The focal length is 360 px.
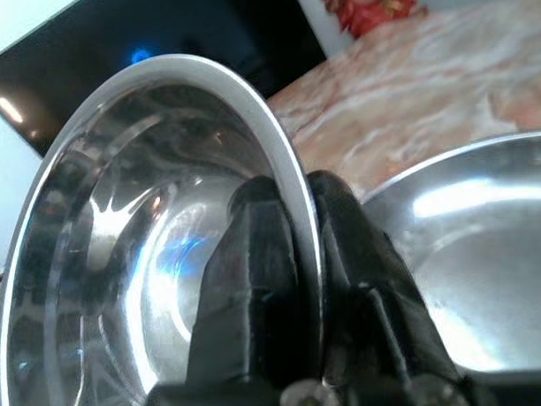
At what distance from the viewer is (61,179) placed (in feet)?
0.475

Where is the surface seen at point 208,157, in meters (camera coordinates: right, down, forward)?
(-0.023, -0.017, 0.134)

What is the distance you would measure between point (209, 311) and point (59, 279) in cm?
12.0

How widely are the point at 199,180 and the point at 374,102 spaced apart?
434 millimetres

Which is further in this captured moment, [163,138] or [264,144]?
[163,138]

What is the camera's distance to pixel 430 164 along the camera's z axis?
22.0 centimetres

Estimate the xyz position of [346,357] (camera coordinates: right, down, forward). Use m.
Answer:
(0.013, 0.027, 0.063)

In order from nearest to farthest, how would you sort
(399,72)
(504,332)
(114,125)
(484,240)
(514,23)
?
(114,125) → (504,332) → (484,240) → (514,23) → (399,72)

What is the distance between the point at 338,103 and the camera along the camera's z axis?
24.06 inches

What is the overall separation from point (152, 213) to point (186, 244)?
22 mm

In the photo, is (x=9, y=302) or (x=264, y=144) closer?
(x=264, y=144)

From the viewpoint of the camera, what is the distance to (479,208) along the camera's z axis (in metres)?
0.209

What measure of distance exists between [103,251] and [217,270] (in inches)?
4.38

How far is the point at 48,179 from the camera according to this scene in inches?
5.63

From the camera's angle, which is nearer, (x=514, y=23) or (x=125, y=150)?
(x=125, y=150)

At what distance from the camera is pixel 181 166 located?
5.58 inches

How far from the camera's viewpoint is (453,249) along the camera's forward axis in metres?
0.206

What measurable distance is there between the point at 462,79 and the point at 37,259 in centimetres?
44.4

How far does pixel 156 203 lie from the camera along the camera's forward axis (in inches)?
5.97

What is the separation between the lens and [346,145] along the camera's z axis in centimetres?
44.7

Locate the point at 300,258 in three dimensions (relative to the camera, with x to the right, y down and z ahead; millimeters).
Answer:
(6, 10, 67)

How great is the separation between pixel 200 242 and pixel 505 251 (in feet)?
0.535

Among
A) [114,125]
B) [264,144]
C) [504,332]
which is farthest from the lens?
[504,332]
